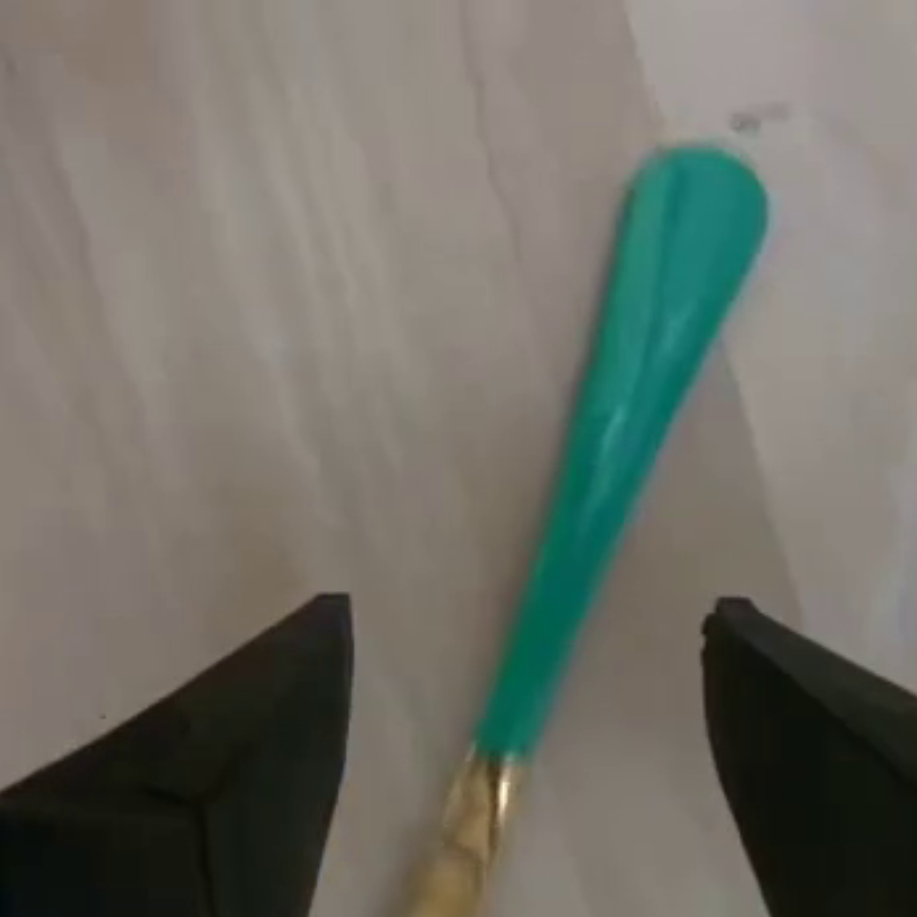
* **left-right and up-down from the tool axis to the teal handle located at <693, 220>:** right by 0.027 m / up by 0.047 m
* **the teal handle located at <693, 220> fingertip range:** 0.068 m
